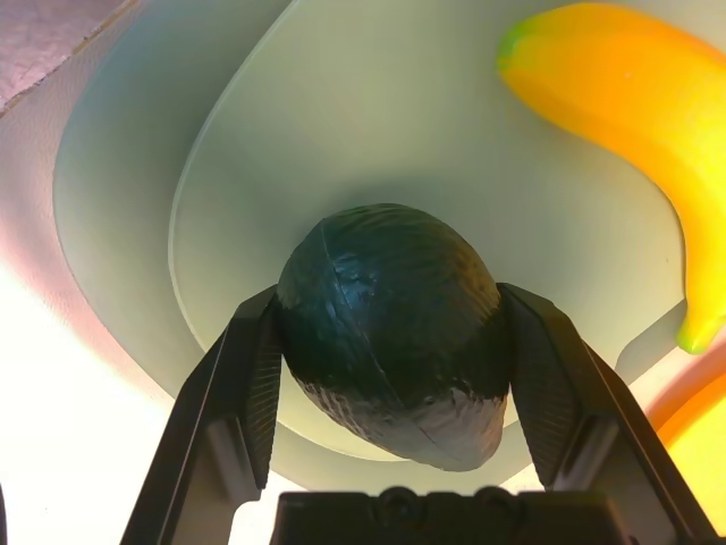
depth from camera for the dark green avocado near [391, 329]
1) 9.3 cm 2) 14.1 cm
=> 1)
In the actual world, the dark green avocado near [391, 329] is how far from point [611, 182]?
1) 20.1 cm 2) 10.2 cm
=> 2)
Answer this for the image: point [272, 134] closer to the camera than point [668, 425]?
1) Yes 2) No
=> 1)
